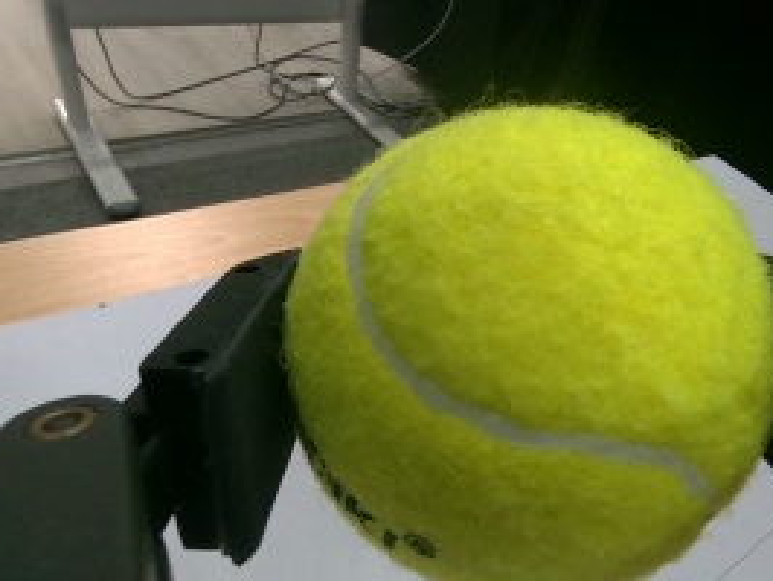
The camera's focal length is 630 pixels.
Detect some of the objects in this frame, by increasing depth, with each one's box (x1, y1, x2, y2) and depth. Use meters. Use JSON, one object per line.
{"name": "gray metal table leg", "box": [44, 0, 142, 218], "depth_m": 1.568}
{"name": "gray metal table leg", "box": [325, 0, 401, 145], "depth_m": 2.056}
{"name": "black cable", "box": [253, 23, 337, 99], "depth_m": 2.135}

